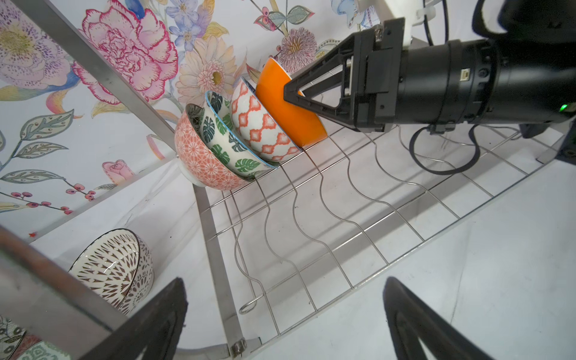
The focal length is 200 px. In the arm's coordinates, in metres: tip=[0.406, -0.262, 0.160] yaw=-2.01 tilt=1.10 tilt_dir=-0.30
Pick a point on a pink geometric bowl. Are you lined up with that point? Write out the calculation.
Pink geometric bowl: pixel (202, 163)
Going straight down, the gripper lands at: (321, 311)
Offset right in the image ≈ -0.097 m
Offset up in the image ≈ 0.121 m
Image right, in the arm's axes = (cos(yaw), sin(yaw)) = (cos(-2.01), sin(-2.01)) = (-0.425, -0.905)
Image up, in the arm's axes = (-sin(yaw), cos(yaw)) = (0.905, -0.425)
Move = offset right × image right + offset up × image up = -0.097 × (-0.425, -0.905) + 0.121 × (0.905, -0.425) = (0.151, 0.036) m
New position = tip + move = (0.406, -0.262) + (0.151, 0.036) = (0.557, -0.226) m
Distance to move = √(0.151² + 0.036²) = 0.155 m
Lined up (within 0.02 m)? 0.155 ≥ 0.02, so no
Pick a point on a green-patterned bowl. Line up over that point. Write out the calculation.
Green-patterned bowl: pixel (220, 139)
Going straight down, the gripper lands at: (321, 311)
Offset right in the image ≈ -0.074 m
Offset up in the image ≈ 0.140 m
Image right, in the arm's axes = (cos(yaw), sin(yaw)) = (cos(-2.01), sin(-2.01)) = (-0.425, -0.905)
Image up, in the arm's axes = (-sin(yaw), cos(yaw)) = (0.905, -0.425)
Move = offset right × image right + offset up × image up = -0.074 × (-0.425, -0.905) + 0.140 × (0.905, -0.425) = (0.158, 0.007) m
New position = tip + move = (0.406, -0.262) + (0.158, 0.007) = (0.564, -0.255) m
Distance to move = √(0.158² + 0.007²) = 0.158 m
Lined up before the move (within 0.02 m)? 0.158 ≥ 0.02, so no
